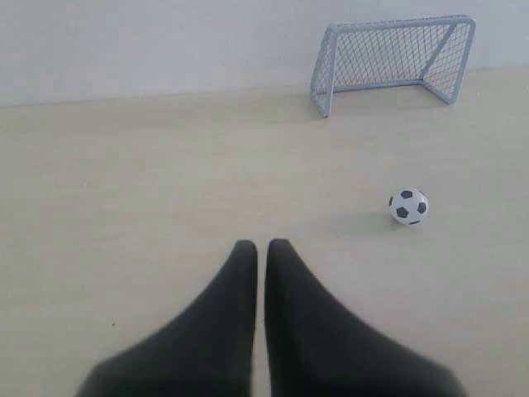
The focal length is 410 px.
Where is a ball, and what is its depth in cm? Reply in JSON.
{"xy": [409, 206], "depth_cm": 37.3}
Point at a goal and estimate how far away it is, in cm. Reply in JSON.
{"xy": [394, 62], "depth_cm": 65.9}
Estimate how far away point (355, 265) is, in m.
0.352
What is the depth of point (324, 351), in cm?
6.2
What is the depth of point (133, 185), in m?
0.458
